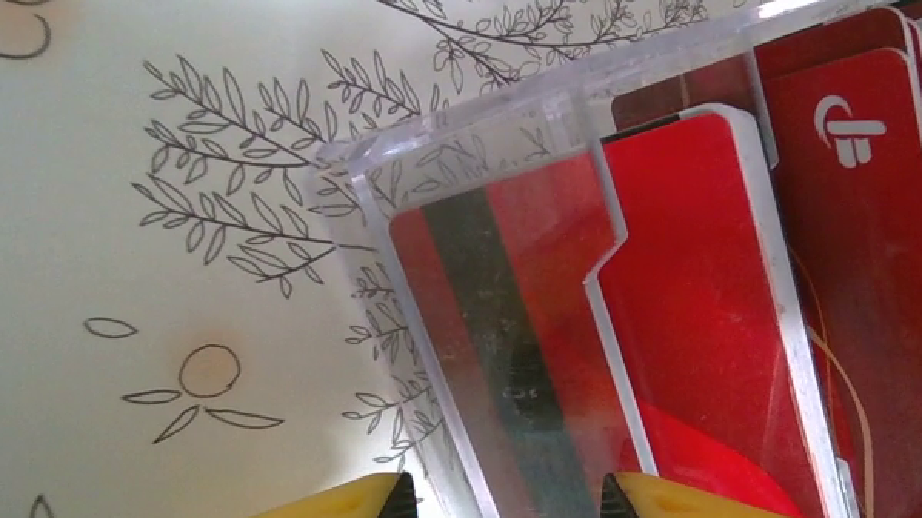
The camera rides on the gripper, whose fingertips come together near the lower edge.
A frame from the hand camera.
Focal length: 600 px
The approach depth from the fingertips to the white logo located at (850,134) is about 1.4 centimetres.
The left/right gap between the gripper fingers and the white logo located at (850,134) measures 4.7 centimetres right.
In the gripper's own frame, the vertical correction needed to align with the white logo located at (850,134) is 5.4 centimetres up.
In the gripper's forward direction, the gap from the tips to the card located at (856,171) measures 1.3 centimetres.
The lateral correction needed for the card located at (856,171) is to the right.
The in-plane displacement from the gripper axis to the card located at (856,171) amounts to 4.9 centimetres right and 4.9 centimetres up.
